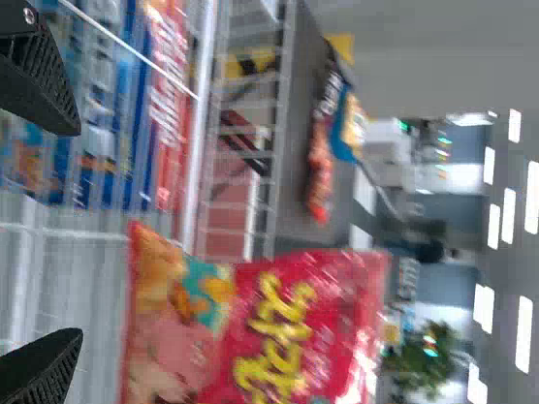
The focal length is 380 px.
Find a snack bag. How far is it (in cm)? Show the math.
Location: (262, 351)
Endpoints: (127, 329), (377, 360)
Span in the image = √((377 − 127)² + (360 − 329)²) = 252 px
Real span ≈ 20.4 cm
Depth = focal length × real span ÷ span in the image = 380 × 20.4 ÷ 252 = 30.8 cm
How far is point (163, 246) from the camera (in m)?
0.32
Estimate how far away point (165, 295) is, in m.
0.30
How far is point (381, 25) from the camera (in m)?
1.47
